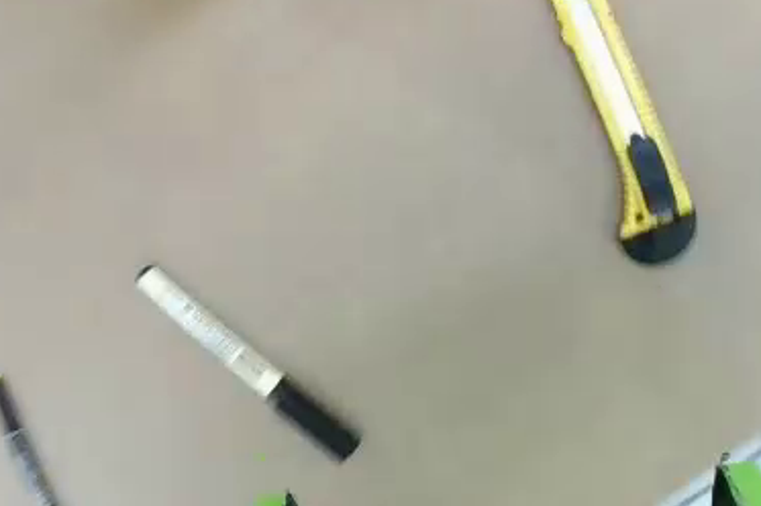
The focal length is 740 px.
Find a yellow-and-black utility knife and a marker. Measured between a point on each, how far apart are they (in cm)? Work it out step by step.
Yellow-and-black utility knife: at (657, 215), depth ≈ 32.4 cm
Marker: at (286, 396), depth ≈ 34.9 cm
Gap across the image ≈ 19.3 cm
Depth gap = 34.9 − 32.4 = 2.5 cm
Total distance = √(gap across the image² + depth gap²) = √(19.3² + 2.5²) = 19.5 cm
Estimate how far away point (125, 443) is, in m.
0.366
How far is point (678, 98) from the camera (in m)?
0.325
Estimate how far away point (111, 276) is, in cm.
35.0
